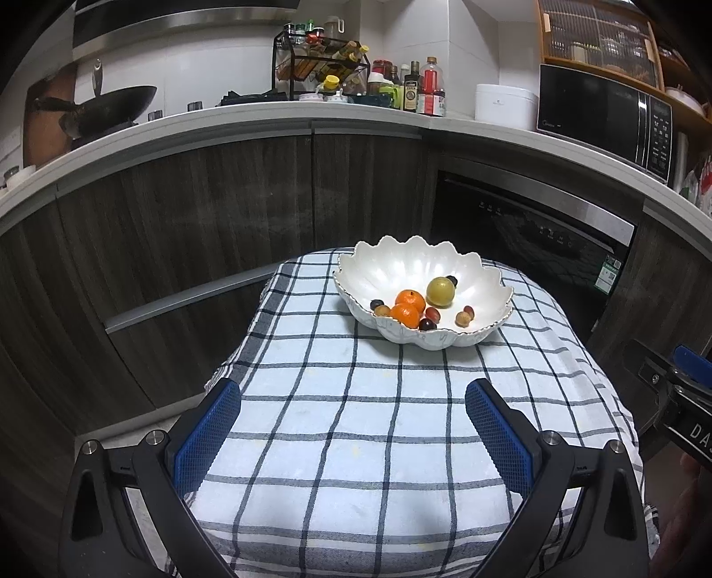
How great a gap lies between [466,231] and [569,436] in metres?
0.644

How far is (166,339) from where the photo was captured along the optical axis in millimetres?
562

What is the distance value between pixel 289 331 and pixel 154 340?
432mm

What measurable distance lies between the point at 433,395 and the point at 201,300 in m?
0.547

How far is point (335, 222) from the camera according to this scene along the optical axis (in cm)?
69.8

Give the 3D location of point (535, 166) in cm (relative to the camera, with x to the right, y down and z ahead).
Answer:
(43.7, -32.7, 48.7)

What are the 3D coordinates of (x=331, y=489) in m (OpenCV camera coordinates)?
(-0.019, 0.170, 0.207)

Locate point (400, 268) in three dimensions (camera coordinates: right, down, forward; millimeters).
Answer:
(91, -65, 513)

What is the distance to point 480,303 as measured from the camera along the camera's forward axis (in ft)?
1.418

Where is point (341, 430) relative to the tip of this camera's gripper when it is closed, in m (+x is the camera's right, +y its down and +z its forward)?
(-0.012, 0.098, 0.132)

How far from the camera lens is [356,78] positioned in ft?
2.449

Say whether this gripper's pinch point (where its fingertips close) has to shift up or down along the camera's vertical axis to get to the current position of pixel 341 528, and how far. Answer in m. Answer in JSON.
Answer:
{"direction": "down", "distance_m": 0.158}

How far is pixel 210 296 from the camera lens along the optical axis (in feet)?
1.941

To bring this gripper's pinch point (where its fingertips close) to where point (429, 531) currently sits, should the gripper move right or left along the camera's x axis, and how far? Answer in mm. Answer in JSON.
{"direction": "right", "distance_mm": 66}

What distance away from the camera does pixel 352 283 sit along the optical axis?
0.446m

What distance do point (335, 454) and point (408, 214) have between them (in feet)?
2.482

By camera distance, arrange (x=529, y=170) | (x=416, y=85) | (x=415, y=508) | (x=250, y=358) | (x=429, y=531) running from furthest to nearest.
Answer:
(x=416, y=85) > (x=529, y=170) > (x=250, y=358) > (x=415, y=508) > (x=429, y=531)

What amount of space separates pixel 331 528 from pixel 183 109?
3.935 ft

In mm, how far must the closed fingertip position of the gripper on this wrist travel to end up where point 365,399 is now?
185

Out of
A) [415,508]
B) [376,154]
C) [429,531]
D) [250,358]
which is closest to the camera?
[429,531]

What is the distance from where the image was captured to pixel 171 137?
0.364 m

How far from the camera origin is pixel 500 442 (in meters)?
0.074

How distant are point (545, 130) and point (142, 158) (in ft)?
3.341

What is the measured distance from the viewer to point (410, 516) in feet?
0.597

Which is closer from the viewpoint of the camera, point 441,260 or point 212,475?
point 212,475

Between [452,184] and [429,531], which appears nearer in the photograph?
[429,531]

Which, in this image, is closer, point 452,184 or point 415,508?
point 415,508
